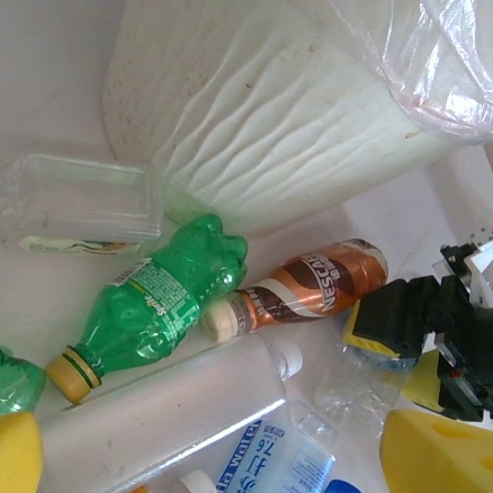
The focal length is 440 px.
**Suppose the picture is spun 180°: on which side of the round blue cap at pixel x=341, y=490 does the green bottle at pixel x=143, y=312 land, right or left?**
Right.

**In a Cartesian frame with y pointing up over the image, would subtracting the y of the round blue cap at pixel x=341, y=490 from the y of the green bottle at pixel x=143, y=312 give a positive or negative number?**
Positive.

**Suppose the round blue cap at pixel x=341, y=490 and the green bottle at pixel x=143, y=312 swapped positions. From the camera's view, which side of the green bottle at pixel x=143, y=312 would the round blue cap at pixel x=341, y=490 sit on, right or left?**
Left.

